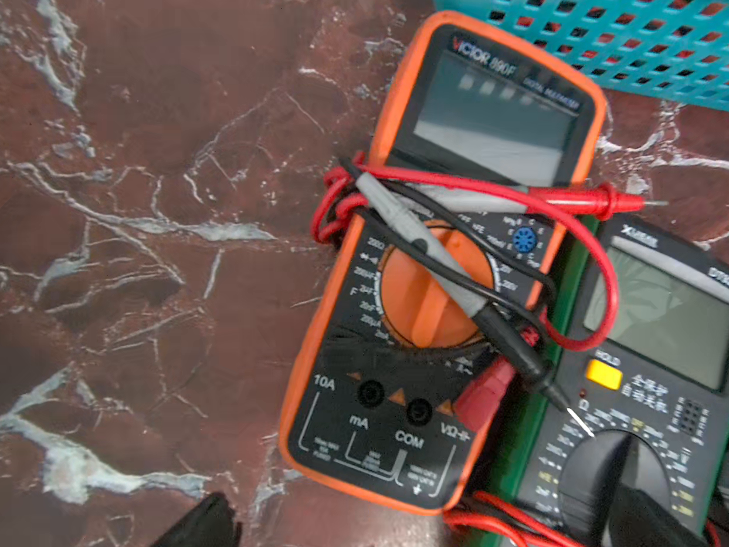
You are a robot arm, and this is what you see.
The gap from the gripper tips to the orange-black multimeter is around 12 cm.
